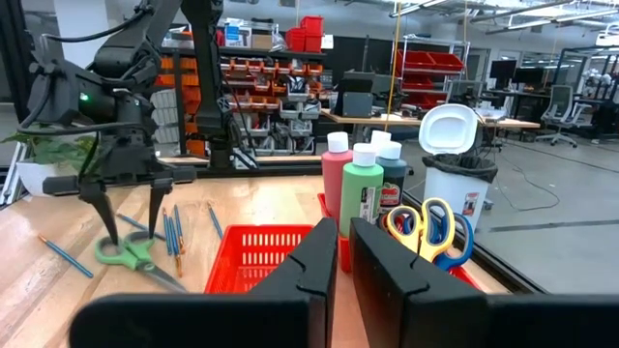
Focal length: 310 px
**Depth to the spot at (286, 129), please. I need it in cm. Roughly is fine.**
237 cm

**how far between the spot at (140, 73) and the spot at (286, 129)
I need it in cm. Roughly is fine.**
196 cm

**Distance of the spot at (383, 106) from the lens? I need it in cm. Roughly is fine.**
261 cm

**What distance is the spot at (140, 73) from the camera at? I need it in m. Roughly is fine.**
0.42 m

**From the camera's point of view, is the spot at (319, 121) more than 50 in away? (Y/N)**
Y

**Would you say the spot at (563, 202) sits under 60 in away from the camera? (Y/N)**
N

